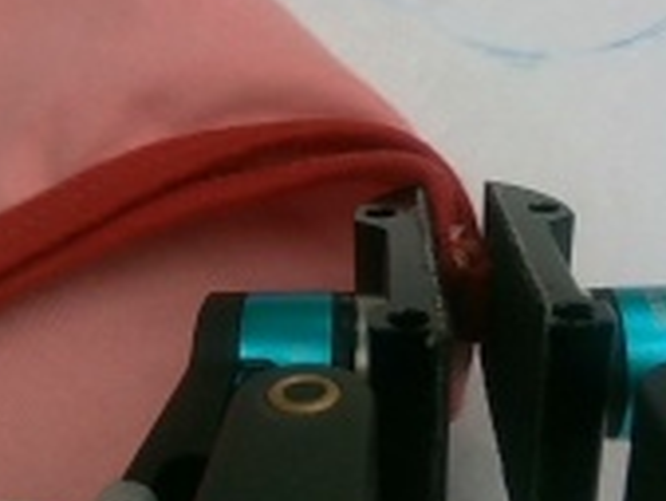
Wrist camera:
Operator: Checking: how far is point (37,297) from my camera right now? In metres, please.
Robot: Approx. 0.105 m
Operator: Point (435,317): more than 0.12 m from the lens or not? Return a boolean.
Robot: False
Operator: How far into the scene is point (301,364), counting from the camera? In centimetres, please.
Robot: Approx. 7.6 cm
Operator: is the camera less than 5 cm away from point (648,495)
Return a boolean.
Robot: False
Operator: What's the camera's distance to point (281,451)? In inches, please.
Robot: Approx. 2.5 in
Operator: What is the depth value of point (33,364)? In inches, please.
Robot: Approx. 4.2 in
